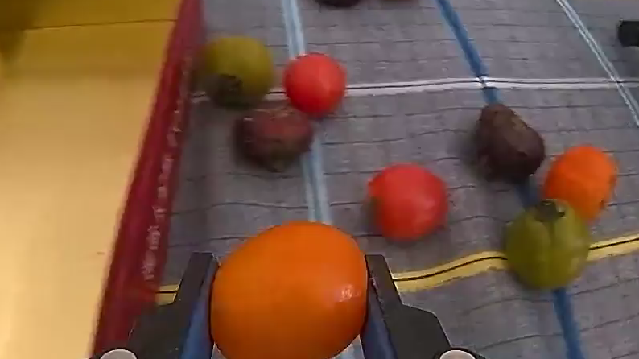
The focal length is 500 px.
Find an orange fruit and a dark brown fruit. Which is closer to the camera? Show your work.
Orange fruit: pixel (289, 292), depth ~ 9.6 cm
Dark brown fruit: pixel (508, 147), depth ~ 20.7 cm
Comparison: 9.6 < 20.7
Closer: orange fruit
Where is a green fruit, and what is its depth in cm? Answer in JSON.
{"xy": [548, 241], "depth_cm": 17.4}
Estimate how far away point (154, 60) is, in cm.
27.7
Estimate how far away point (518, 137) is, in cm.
20.8
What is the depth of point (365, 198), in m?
0.217
